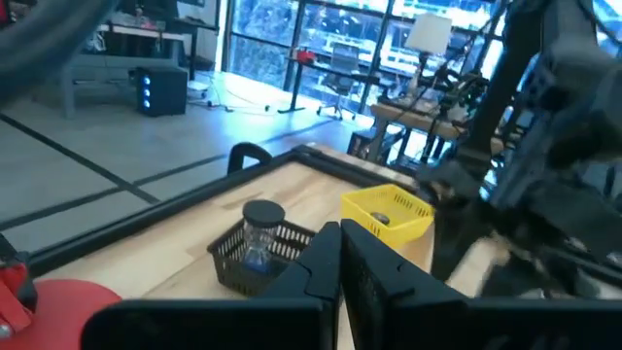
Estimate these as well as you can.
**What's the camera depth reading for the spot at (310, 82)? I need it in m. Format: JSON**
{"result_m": 5.17}

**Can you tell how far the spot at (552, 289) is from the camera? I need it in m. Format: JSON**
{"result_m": 0.27}

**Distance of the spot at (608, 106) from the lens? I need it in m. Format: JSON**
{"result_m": 0.21}

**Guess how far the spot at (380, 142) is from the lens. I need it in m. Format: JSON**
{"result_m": 2.06}

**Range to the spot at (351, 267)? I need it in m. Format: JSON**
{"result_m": 0.08}

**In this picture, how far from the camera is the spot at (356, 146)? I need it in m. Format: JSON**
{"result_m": 2.68}

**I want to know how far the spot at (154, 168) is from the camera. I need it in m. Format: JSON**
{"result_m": 2.39}

